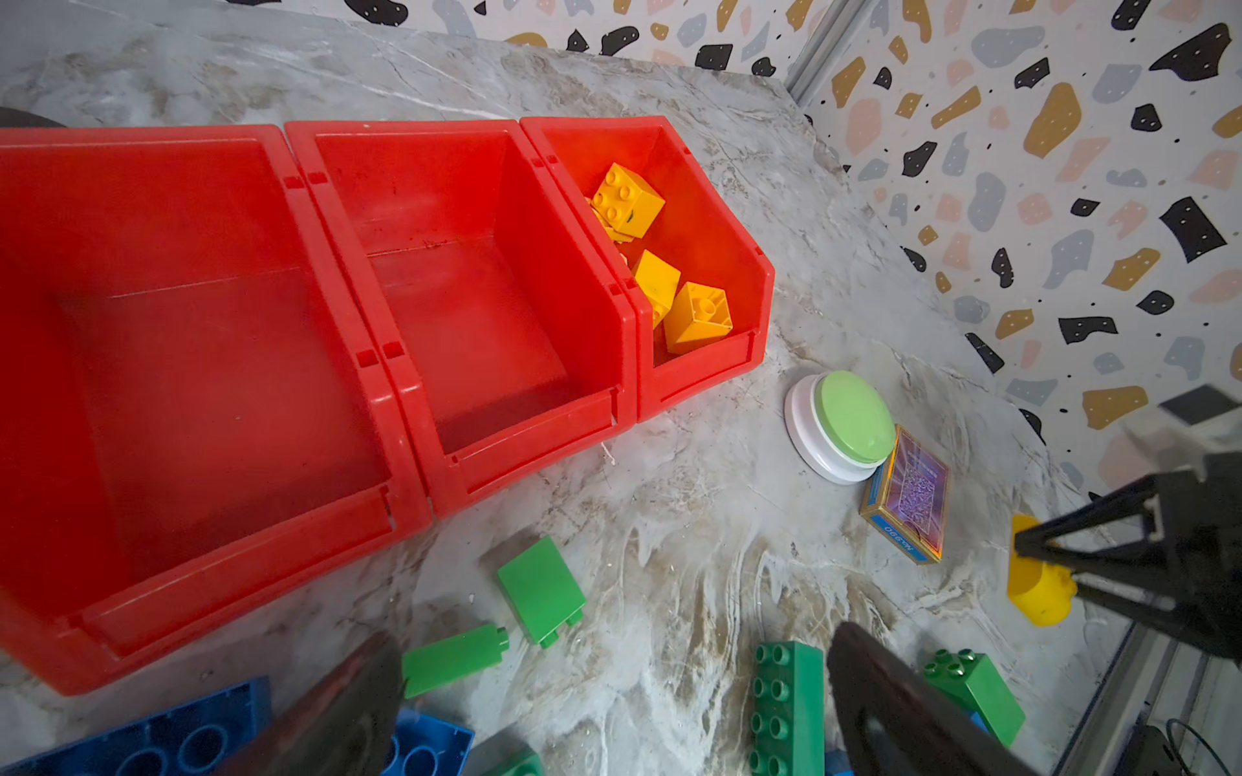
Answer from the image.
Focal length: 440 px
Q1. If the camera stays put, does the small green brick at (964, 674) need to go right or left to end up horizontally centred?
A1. left

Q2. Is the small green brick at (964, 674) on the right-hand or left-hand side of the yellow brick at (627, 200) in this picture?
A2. right

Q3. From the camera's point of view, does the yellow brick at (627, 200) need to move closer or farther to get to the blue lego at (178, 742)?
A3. closer

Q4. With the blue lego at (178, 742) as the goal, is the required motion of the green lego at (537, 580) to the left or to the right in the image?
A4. left

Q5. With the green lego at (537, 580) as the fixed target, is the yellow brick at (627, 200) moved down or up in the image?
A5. down

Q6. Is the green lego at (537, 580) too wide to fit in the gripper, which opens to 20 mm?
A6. yes

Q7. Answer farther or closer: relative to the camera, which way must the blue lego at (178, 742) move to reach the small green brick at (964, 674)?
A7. farther

